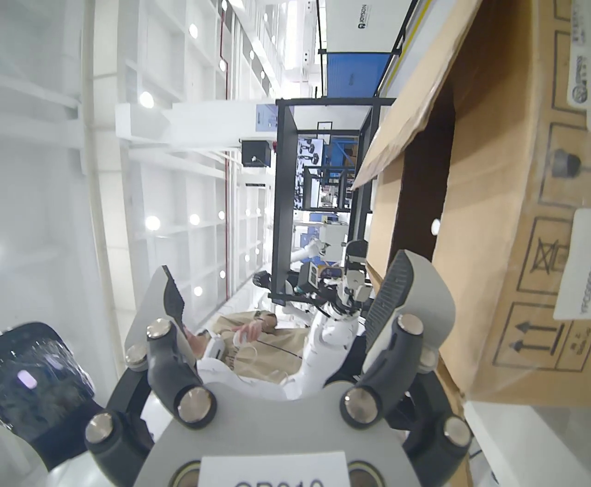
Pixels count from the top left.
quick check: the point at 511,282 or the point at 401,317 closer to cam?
the point at 401,317
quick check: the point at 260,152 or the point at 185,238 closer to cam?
the point at 260,152
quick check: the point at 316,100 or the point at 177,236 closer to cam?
the point at 316,100
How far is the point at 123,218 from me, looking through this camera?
around 11 feet
